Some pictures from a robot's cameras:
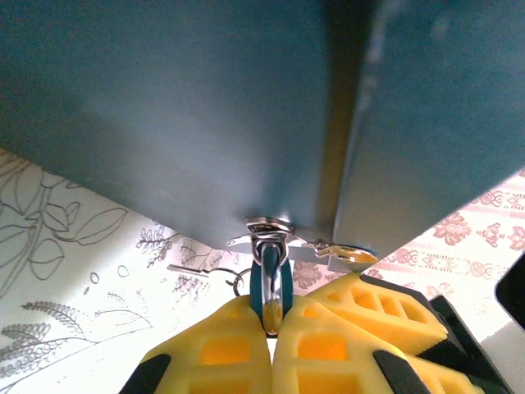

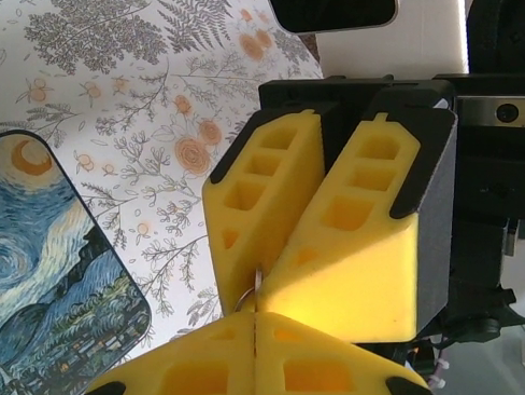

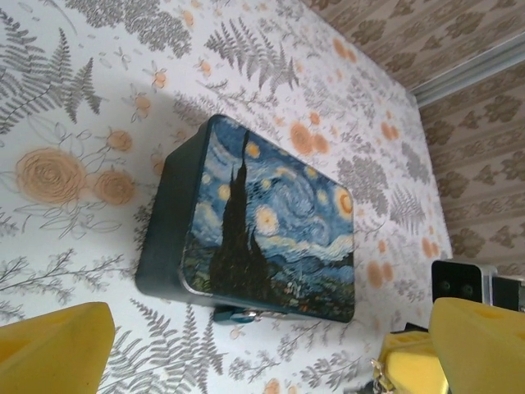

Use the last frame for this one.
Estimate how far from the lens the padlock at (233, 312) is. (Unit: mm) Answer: 251
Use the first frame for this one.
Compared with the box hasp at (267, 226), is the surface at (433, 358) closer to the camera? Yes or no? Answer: No
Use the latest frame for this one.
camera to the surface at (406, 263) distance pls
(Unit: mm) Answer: 538
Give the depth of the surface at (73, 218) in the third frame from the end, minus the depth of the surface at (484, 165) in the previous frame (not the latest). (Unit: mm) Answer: -52
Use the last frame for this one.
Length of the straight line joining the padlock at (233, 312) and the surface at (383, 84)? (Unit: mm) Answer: 626
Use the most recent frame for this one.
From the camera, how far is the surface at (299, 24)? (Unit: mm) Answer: 506
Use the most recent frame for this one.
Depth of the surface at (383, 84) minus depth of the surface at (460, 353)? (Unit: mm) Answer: 614
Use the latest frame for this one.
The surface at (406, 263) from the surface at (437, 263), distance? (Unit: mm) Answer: 293
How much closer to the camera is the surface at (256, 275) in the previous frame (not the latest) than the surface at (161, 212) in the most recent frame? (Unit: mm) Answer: 133
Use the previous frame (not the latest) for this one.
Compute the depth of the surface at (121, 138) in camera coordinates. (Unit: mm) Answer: 347
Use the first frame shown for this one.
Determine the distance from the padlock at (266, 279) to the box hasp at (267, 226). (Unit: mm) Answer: 16
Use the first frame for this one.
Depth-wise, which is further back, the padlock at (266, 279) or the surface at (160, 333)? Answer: surface at (160, 333)
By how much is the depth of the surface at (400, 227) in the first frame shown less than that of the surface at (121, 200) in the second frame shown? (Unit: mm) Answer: 241
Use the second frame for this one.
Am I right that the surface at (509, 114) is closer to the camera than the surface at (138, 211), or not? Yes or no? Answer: Yes
